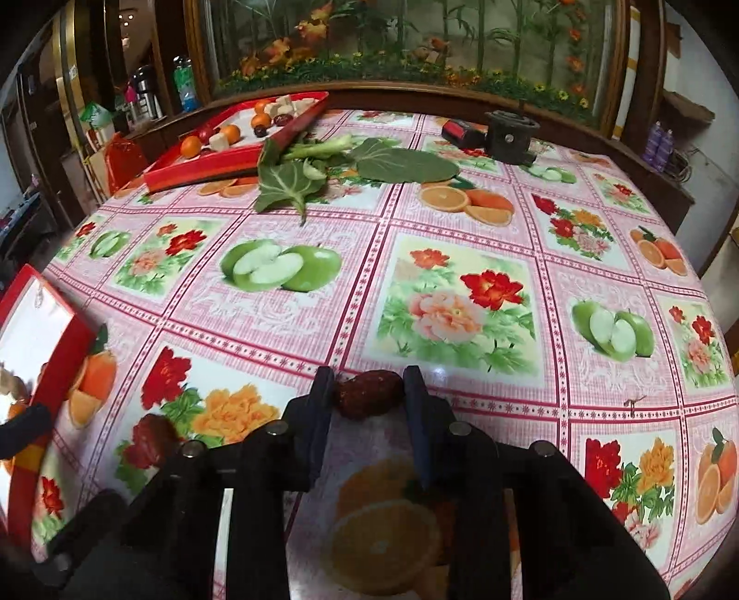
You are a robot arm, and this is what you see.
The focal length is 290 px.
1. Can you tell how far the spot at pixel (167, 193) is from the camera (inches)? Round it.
11 in.
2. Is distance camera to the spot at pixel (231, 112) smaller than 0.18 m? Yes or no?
No.
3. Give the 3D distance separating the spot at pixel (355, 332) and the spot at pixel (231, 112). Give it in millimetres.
541 mm.
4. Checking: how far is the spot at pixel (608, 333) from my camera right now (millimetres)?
137 mm.
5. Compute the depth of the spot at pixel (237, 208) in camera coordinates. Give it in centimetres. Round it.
23 cm.
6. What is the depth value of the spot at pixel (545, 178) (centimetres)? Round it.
27 cm.
